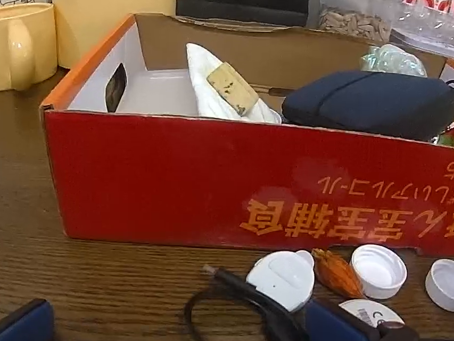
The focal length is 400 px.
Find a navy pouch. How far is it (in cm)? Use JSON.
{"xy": [370, 104], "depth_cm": 19.4}
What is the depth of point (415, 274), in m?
0.178
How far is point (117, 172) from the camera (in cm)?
16.6
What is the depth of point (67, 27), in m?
0.374
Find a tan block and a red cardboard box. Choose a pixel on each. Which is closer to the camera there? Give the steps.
Tan block: at (229, 83), depth ~ 22.4 cm
Red cardboard box: at (237, 189), depth ~ 16.7 cm
Depths: 16.7 < 22.4
Closer to the camera: red cardboard box
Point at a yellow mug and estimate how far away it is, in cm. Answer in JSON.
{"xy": [10, 46], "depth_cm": 30.5}
